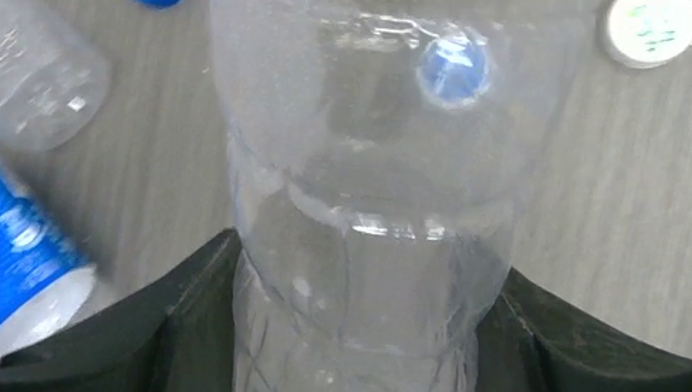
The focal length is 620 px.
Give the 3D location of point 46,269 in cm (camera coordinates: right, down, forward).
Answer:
(-11.5, 2.8, 23.9)

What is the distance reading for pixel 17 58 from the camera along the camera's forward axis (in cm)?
23.5

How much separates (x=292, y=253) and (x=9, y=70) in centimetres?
19.2

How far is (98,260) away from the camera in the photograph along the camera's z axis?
28.5 cm

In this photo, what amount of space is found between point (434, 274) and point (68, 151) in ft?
0.798

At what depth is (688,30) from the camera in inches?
8.46

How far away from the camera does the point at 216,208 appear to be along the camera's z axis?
271mm

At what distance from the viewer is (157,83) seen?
0.903 feet

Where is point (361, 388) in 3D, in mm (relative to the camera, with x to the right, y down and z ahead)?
(3, 31, 101)

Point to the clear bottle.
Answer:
(401, 37)

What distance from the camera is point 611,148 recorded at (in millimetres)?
233

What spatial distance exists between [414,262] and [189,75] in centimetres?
20.7

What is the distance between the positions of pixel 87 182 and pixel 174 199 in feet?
0.146

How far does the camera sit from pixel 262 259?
0.326 feet

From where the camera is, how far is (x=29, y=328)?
23.8cm

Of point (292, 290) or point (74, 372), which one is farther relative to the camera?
point (292, 290)

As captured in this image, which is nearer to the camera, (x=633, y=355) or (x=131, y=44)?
(x=633, y=355)
